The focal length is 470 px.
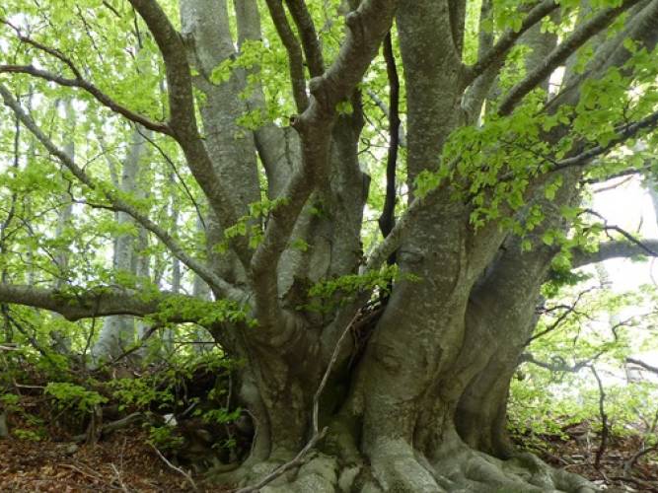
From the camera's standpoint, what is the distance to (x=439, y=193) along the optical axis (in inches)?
131

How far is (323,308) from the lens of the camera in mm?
4349

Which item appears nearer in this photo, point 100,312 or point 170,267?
point 100,312

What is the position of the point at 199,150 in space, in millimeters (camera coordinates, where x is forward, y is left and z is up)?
(2991, 824, 615)

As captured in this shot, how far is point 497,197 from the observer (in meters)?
3.41

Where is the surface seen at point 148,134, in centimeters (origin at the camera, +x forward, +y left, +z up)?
(995, 383, 238)

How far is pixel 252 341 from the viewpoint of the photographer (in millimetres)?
4267

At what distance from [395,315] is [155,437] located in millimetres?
2805

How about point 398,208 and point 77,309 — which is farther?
point 398,208

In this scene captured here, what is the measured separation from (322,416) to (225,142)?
3.17 metres

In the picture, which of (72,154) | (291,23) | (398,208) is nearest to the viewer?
(291,23)

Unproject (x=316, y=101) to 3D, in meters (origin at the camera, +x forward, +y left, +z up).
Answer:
(2.50, 0.07, 0.78)

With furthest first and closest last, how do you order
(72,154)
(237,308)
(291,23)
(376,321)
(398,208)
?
(72,154) → (398,208) → (291,23) → (376,321) → (237,308)

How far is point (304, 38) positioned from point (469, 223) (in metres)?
2.26

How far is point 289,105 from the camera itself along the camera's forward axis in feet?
21.1

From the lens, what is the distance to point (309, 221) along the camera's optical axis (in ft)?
16.1

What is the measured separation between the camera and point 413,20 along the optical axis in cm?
342

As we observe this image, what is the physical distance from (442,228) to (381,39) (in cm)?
232

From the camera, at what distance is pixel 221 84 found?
5.40 m

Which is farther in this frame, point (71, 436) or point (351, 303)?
point (71, 436)

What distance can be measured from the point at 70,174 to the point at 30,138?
6529 mm

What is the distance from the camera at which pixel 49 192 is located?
461 cm

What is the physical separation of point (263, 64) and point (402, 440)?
3886 millimetres
